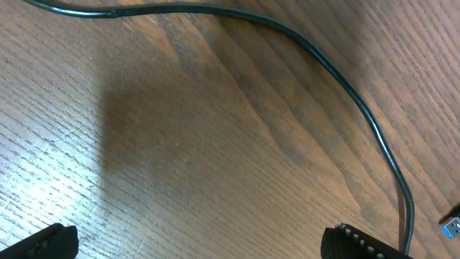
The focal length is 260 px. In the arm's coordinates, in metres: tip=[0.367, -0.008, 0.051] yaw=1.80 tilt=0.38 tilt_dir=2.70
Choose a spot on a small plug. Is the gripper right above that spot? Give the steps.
Small plug: pixel (448, 227)
Spot straight below the gripper: (175, 187)
Gap right in the picture ≈ 0.213 m
Gap up in the picture ≈ -0.046 m
Picture right, in the arm's axes = (cos(yaw), sin(yaw)) = (cos(1.80), sin(1.80)) = (-0.227, 0.974)
Picture up, in the arm's axes = (-sin(yaw), cos(yaw)) = (-0.974, -0.227)
Move = gap right · picture right + gap up · picture up = 0.213 · (-0.227, 0.974) + (-0.046) · (-0.974, -0.227) = (-0.004, 0.218) m
New position = tip + move = (0.367, -0.008) + (-0.004, 0.218) = (0.363, 0.210) m
Length of the move = √((-0.004)² + 0.218²) = 0.218 m
Lined up (within 0.02 m)? 0.218 ≥ 0.02, so no
